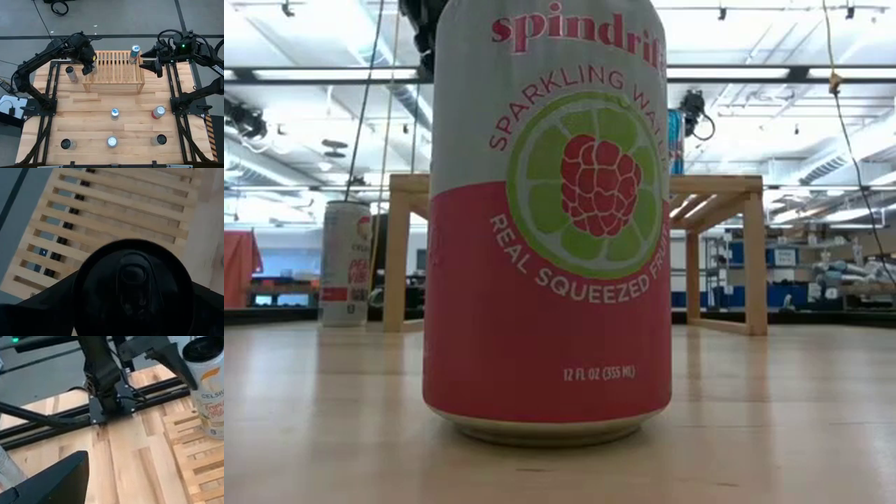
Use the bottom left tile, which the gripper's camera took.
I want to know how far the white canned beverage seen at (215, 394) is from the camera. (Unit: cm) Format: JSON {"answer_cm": 38.3}
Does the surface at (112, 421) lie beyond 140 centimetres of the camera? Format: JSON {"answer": false}
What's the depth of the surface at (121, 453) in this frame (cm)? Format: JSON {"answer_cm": 71.3}
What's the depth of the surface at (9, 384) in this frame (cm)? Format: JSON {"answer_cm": 279.6}
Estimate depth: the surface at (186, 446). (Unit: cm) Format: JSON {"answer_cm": 46.0}
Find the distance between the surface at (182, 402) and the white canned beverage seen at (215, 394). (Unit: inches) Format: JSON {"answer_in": 15.5}
